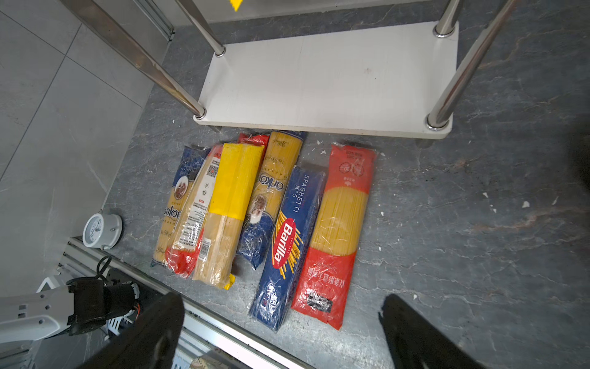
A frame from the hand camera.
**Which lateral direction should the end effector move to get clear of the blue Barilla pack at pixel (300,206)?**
left

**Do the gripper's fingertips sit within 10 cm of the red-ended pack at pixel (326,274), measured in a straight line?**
no

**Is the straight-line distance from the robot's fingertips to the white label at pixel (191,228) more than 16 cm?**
yes

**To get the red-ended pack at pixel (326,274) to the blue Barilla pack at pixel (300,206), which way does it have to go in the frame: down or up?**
up

